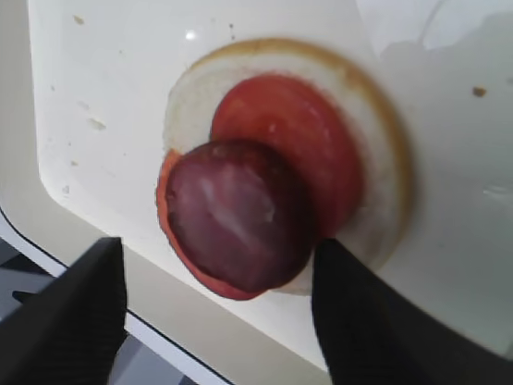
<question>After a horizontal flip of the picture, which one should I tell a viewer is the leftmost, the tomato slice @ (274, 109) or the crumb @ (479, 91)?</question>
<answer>the crumb</answer>
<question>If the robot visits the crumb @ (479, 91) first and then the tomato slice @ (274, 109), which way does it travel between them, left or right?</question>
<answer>left</answer>
